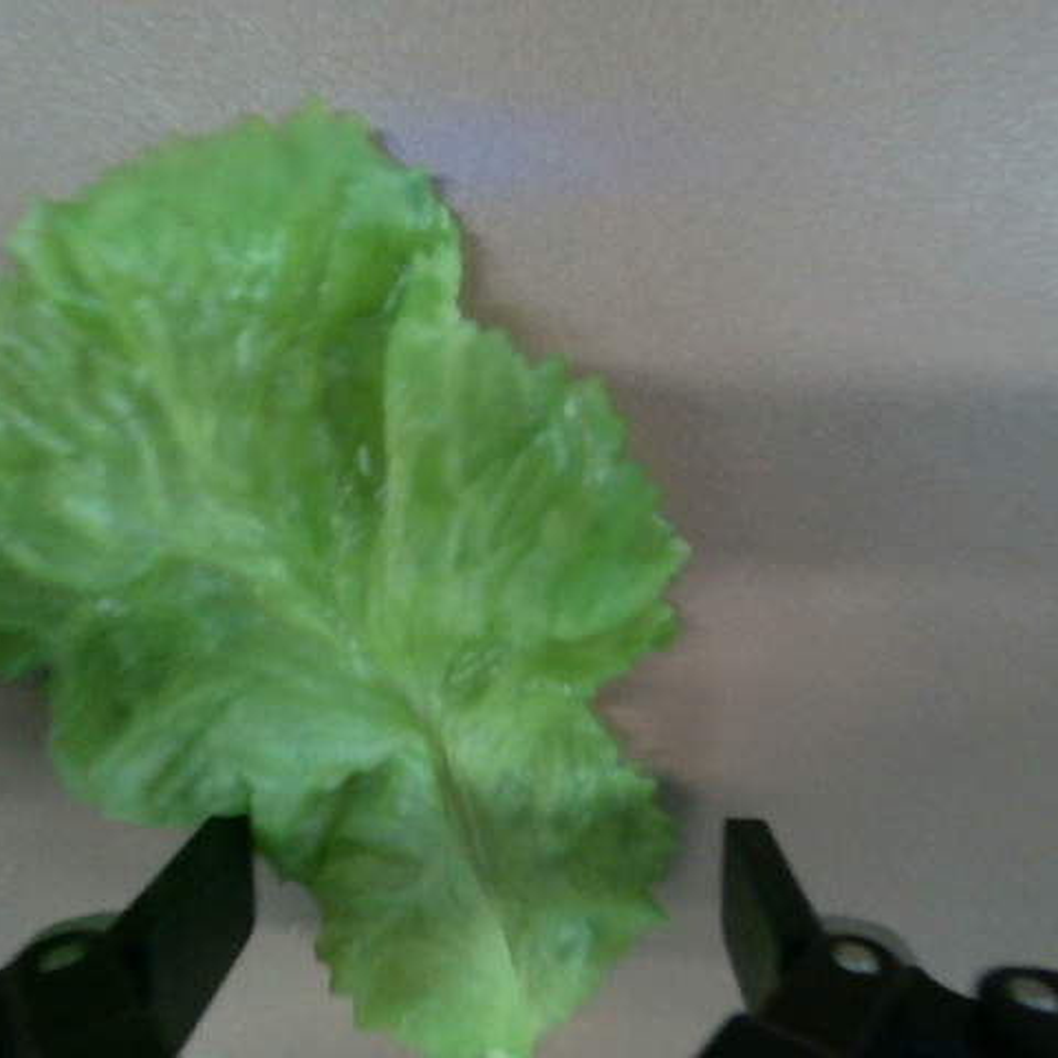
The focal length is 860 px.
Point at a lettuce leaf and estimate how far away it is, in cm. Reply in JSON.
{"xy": [318, 556], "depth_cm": 13.3}
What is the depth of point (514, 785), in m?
0.147
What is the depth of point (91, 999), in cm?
9.9
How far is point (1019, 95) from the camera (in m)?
0.127
